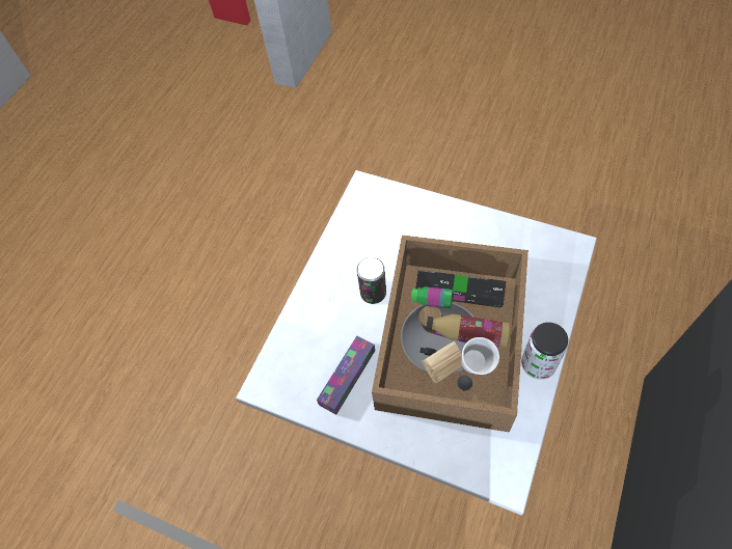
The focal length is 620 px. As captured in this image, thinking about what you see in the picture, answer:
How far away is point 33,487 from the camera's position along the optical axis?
2.092 m

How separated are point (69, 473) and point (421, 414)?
1386 mm

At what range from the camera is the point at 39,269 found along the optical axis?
8.311ft

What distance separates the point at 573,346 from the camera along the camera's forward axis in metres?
2.217

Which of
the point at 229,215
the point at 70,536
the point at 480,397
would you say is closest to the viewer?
the point at 480,397

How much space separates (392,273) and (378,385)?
0.364 m

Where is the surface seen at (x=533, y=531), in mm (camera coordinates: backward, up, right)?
(-1922, -791, 514)

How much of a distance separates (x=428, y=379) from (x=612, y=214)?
1432mm

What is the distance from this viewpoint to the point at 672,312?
225.6cm

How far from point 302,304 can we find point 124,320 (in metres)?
1.136

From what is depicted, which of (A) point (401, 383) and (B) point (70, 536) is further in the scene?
(B) point (70, 536)

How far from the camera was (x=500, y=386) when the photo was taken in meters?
1.415

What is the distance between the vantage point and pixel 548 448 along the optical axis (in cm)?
204.4

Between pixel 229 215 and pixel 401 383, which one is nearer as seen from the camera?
pixel 401 383

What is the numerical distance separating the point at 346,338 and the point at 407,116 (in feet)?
5.260

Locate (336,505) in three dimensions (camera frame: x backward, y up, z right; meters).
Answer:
(-1.998, -0.739, -0.093)

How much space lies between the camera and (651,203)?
249.9 cm

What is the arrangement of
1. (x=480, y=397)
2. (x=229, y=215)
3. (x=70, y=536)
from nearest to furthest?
1. (x=480, y=397)
2. (x=70, y=536)
3. (x=229, y=215)

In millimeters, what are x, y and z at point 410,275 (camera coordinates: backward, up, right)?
(-1576, -3, 113)

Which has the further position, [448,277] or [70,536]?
[70,536]

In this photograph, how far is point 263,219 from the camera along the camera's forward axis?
258.6 cm

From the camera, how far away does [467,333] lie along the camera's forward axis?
136.5 cm

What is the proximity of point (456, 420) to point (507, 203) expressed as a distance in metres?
1.382
